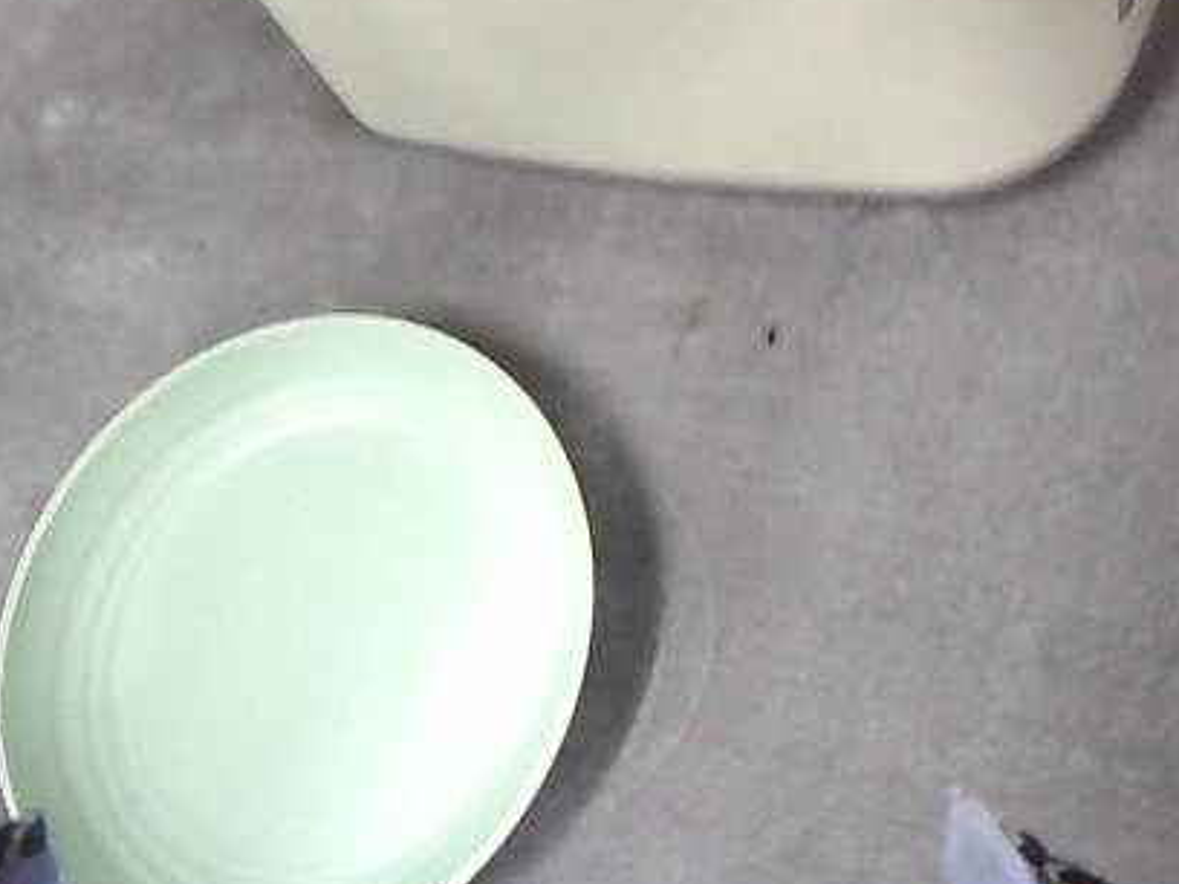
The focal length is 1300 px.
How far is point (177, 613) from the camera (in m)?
0.414
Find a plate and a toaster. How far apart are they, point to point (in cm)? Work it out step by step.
Plate: at (290, 634), depth ~ 39.5 cm
Toaster: at (729, 56), depth ~ 31.2 cm
Gap in the image plane ~ 18.4 cm
Depth gap = 39.5 - 31.2 = 8.3 cm
Straight-line distance = sqrt(gap in the image plane**2 + depth gap**2) = sqrt(18.4**2 + 8.3**2) = 20.2 cm
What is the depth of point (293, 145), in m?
0.462
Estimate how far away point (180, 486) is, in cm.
42.1
